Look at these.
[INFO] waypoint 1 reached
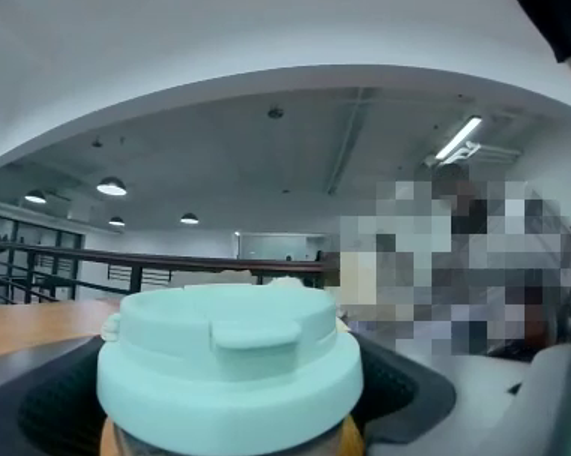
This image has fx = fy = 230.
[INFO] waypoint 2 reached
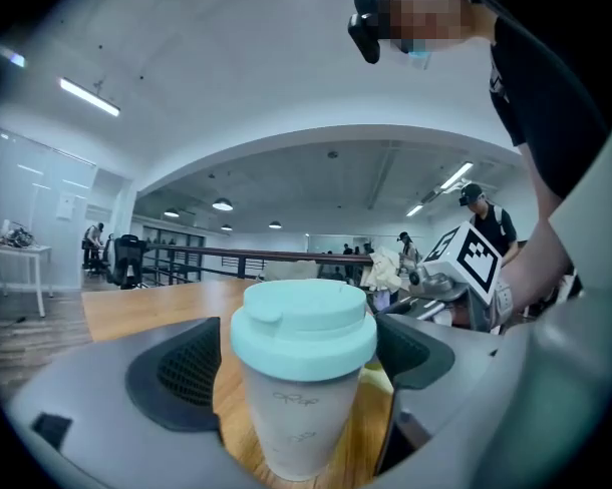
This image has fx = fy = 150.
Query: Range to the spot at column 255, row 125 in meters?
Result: 1.40
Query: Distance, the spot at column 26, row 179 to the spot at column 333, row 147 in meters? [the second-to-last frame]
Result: 6.96
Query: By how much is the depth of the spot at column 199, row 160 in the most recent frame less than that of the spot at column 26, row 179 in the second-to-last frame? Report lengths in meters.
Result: 1.44
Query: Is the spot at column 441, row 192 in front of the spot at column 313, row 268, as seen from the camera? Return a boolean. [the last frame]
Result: False
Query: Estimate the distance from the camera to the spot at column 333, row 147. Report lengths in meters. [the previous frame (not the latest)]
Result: 4.22
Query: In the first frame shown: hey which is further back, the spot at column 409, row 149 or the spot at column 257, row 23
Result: spot at column 409, row 149
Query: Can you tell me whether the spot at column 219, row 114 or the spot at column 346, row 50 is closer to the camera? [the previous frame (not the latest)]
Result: spot at column 346, row 50
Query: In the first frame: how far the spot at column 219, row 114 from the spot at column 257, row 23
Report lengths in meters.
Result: 2.04
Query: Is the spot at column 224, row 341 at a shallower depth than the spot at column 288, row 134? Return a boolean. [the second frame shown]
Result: True
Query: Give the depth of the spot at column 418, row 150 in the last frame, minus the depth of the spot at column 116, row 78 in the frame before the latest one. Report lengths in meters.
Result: 1.12
